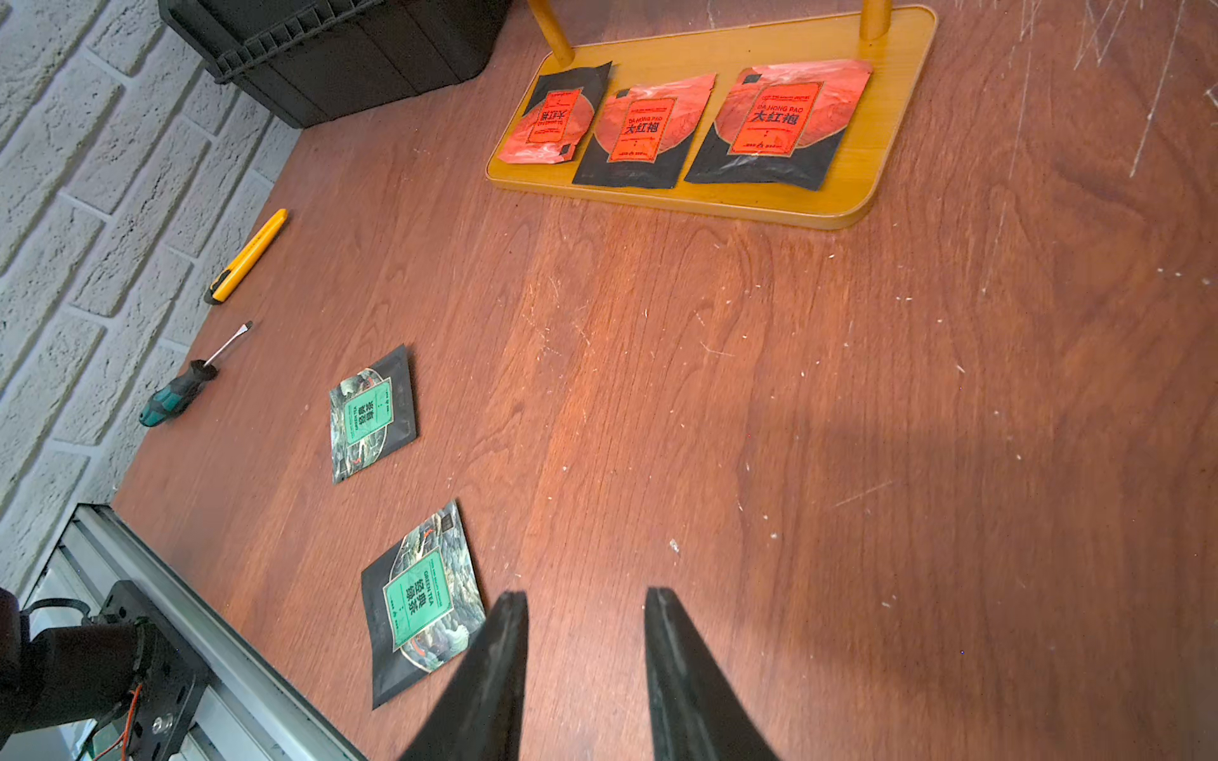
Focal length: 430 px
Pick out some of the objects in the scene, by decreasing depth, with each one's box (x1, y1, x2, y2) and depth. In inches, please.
1. yellow utility knife: [205, 209, 288, 305], 21.7 in
2. black plastic toolbox: [159, 0, 510, 128], 20.1 in
3. screwdriver: [139, 321, 254, 427], 19.3 in
4. red tea packet: [499, 63, 612, 164], 13.7 in
5. green tea packet: [330, 345, 417, 484], 13.4 in
6. red tea packet: [573, 74, 716, 188], 11.8 in
7. green tea packet: [362, 502, 486, 709], 10.3 in
8. red tea packet: [685, 60, 872, 190], 9.8 in
9. yellow wooden tray: [486, 6, 937, 230], 9.3 in

